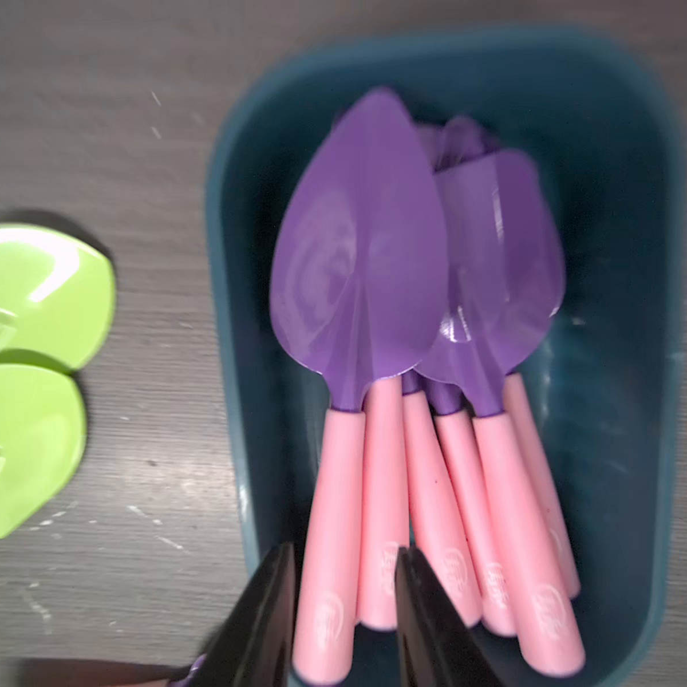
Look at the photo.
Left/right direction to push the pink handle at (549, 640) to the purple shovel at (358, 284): left.
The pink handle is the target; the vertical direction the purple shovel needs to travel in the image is down.
